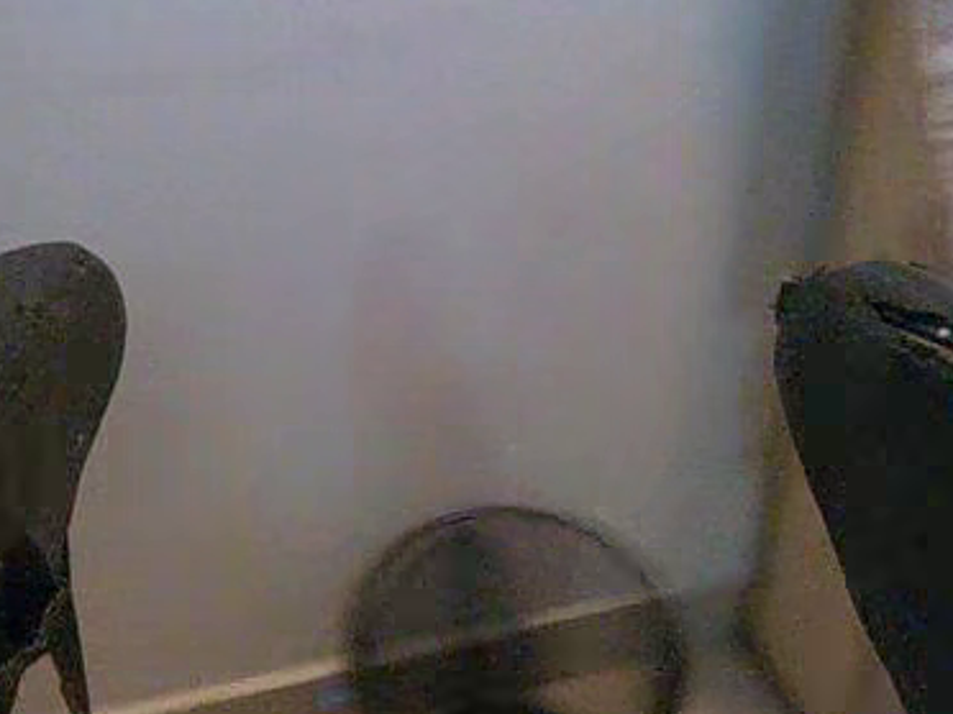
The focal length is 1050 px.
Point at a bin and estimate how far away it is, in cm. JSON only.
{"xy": [521, 669], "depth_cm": 94.6}
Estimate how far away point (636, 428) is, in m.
0.893
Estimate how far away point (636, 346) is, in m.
0.860
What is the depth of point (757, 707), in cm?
93.8
